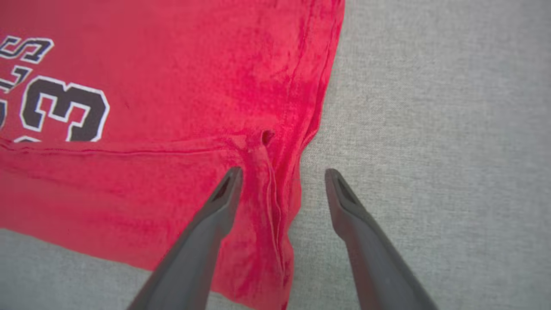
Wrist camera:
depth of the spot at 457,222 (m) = 0.12
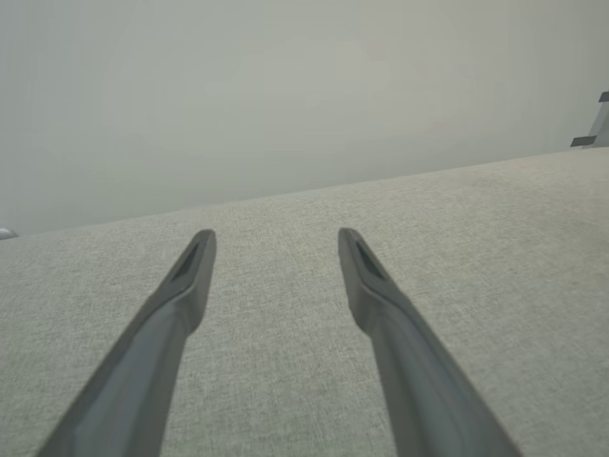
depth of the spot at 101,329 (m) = 0.18
